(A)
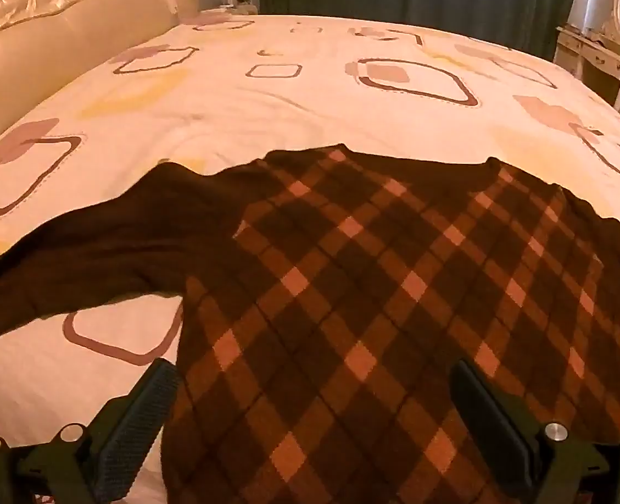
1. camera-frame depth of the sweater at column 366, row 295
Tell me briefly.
Close to 23.3 centimeters.
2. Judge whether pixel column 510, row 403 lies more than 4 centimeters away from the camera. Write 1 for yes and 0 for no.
1
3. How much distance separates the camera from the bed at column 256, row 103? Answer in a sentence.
I'd estimate 49.2 centimeters.
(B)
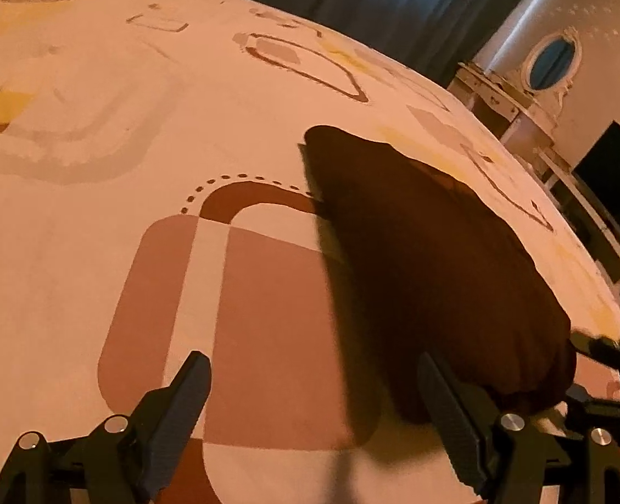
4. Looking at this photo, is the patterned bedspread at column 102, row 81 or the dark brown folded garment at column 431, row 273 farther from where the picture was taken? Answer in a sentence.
The patterned bedspread is the farther one.
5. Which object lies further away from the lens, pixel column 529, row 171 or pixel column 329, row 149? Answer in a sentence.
That would be pixel column 529, row 171.
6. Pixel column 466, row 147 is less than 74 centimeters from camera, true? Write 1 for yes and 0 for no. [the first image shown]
1
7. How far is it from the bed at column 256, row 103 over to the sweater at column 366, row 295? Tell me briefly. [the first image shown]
Approximately 39.1 centimeters.
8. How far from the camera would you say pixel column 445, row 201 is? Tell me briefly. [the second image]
Somewhere near 26.8 centimeters.
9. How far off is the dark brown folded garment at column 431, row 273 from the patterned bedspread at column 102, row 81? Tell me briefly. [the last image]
~34.0 centimeters
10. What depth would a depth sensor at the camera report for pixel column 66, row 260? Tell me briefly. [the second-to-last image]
Roughly 25.2 centimeters.
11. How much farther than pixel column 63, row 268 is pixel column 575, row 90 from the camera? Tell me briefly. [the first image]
By about 58.2 centimeters.
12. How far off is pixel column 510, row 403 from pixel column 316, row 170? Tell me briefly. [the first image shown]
Roughly 29.4 centimeters in a straight line.
